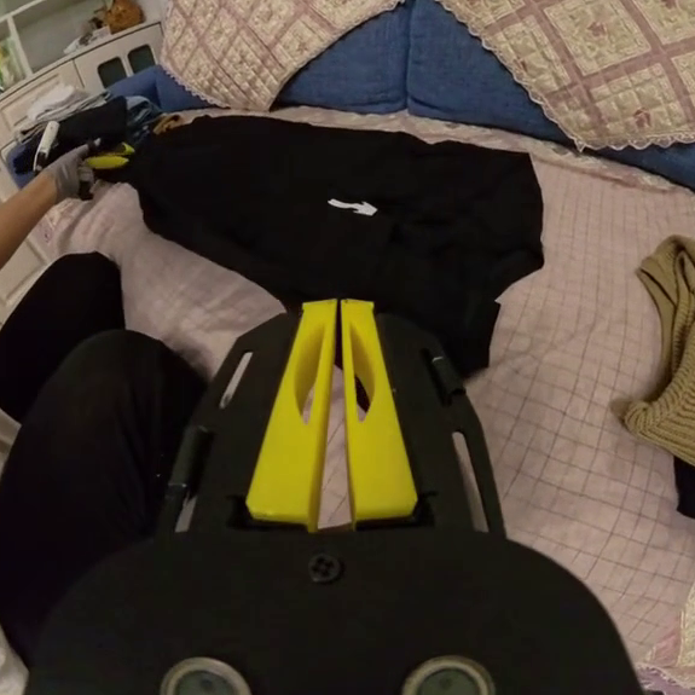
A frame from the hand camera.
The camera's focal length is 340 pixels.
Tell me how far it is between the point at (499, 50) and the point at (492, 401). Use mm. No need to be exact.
The straight-line distance between the point at (499, 50) and the point at (492, 401) is 622 millimeters.
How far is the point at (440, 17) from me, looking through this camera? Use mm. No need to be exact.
Looking through the camera, the point at (440, 17) is about 473 millimeters away.
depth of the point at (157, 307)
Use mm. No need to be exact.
In camera coordinates, the point at (157, 307) has a depth of 446 millimeters.
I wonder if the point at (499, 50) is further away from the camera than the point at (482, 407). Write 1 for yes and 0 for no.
1
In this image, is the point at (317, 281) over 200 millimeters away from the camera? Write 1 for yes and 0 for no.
1
